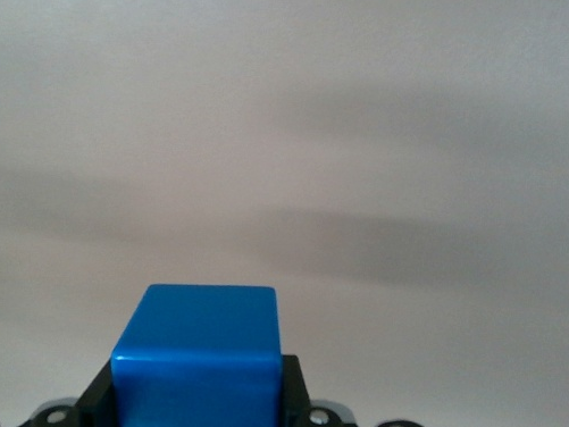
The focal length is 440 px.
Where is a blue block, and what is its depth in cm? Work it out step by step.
Position in the image: (198, 383)
Edges: (112, 382), (279, 386)
Size in the image = √((279 - 112)² + (386 - 382)²) = 167 px
Actual size ≈ 5.1 cm
Depth = focal length · actual size / size in the image = 440 · 5.1 / 167 = 13.4 cm
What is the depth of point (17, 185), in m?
0.355
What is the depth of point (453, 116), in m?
0.303
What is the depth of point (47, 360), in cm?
42.2
